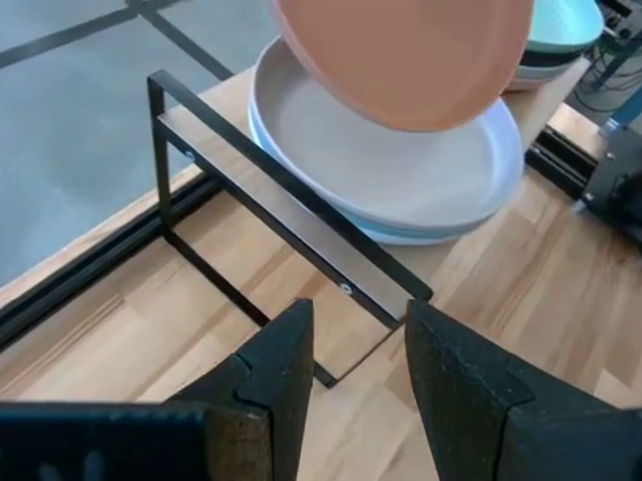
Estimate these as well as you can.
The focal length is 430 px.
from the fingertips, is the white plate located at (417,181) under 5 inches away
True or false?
false
